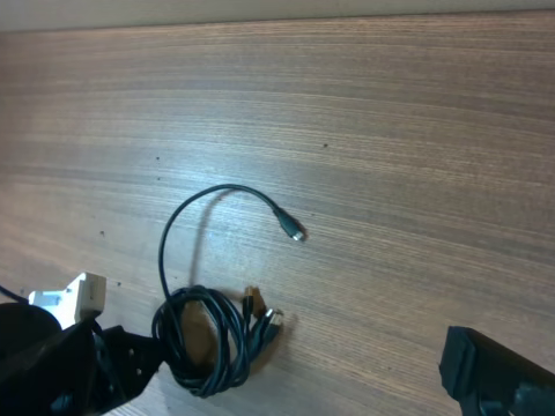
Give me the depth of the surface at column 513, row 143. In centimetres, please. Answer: 34.6 cm
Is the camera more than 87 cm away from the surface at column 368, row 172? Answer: no
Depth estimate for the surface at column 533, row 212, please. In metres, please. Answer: 0.330 m
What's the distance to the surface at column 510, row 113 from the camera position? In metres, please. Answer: 0.351 m
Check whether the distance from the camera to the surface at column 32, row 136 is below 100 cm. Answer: yes
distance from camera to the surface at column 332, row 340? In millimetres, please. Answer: 375 mm
